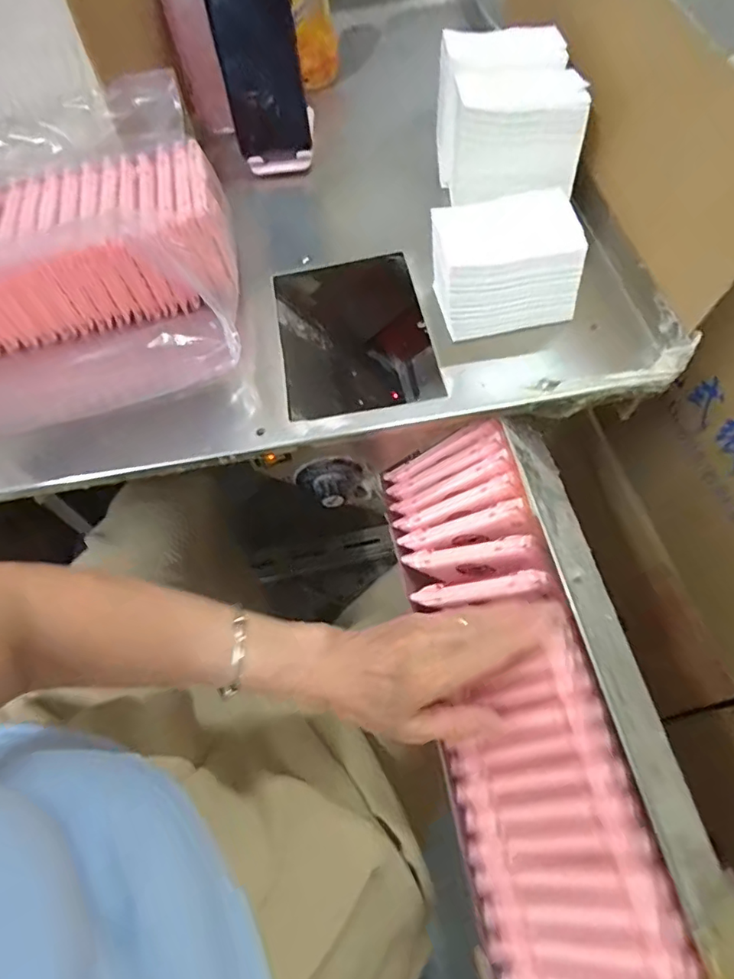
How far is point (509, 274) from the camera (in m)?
0.389
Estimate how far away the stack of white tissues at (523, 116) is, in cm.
48.5
